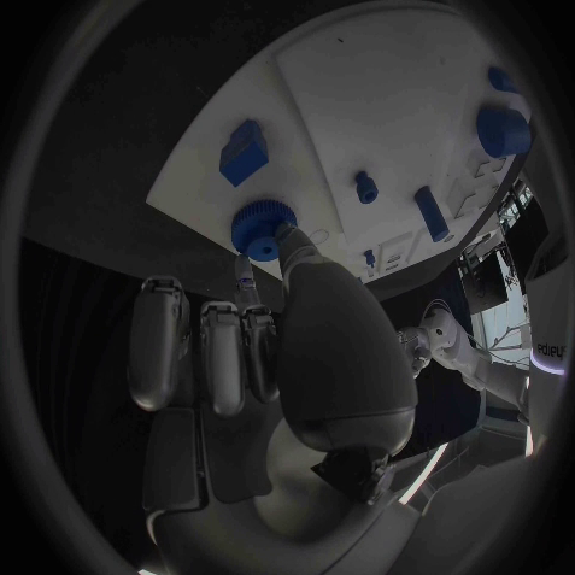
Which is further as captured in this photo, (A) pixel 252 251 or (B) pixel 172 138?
(A) pixel 252 251

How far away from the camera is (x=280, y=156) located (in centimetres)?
8.9

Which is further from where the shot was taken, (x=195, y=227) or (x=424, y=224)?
(x=424, y=224)

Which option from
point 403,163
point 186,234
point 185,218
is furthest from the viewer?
point 186,234

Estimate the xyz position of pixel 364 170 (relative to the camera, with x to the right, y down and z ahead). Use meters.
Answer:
(0.051, -0.062, 0.090)

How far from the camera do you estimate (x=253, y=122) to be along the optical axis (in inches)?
2.62

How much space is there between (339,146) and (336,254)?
15.0cm

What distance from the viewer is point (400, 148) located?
74mm

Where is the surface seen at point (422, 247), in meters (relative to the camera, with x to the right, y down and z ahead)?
(0.241, -0.056, 0.228)

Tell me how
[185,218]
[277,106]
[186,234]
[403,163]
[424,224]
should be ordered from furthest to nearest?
[424,224], [186,234], [185,218], [403,163], [277,106]

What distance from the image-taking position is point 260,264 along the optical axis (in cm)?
20.3

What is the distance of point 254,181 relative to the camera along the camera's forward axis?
0.10 m

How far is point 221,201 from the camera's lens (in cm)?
11.0

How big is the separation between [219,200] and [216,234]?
3.6cm

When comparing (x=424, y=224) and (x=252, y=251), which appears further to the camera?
(x=424, y=224)

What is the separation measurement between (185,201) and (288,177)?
3.07 inches

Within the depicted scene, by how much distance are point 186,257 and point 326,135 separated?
171 millimetres

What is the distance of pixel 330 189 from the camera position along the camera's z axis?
10.2cm

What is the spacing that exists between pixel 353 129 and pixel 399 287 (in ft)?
1.91

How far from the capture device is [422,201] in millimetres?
103

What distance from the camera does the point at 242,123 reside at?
67mm

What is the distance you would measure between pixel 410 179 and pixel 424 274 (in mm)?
491

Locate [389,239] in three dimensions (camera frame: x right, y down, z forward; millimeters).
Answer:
(147, -55, 201)
